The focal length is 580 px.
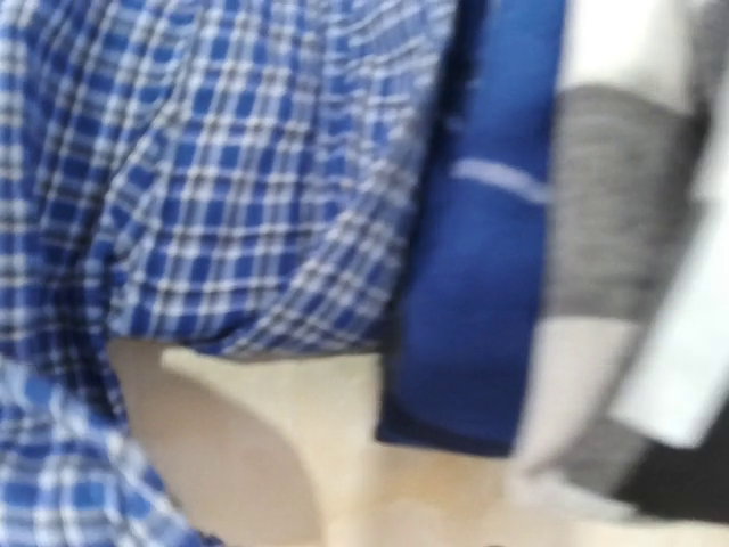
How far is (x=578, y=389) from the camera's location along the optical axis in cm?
6.8

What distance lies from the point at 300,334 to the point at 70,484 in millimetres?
47

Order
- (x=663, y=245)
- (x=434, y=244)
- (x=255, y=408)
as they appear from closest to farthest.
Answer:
(x=663, y=245), (x=434, y=244), (x=255, y=408)

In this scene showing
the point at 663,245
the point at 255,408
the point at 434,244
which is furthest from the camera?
the point at 255,408

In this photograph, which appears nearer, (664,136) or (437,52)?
(664,136)

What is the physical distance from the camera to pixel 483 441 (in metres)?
0.094

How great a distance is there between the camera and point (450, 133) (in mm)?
96

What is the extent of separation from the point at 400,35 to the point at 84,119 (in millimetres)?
60

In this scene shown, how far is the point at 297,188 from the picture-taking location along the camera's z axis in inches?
4.30

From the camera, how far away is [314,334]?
106 mm

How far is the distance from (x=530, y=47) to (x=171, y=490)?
0.349ft

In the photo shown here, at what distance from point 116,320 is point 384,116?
0.061 m

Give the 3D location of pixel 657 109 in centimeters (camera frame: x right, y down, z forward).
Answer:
(4.3, -2.4, 7.7)

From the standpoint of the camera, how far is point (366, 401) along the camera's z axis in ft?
0.383

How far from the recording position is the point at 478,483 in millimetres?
118

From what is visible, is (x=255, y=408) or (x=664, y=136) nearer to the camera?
(x=664, y=136)

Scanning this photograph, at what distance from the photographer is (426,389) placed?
93 mm

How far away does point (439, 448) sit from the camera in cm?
10.3

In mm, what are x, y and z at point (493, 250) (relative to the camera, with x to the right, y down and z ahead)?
(20, -4, 86)

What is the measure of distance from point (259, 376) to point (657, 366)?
3.04 inches

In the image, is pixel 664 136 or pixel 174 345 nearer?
pixel 664 136

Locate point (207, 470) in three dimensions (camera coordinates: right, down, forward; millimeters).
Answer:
(-30, 40, 112)

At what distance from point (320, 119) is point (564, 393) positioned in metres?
0.070
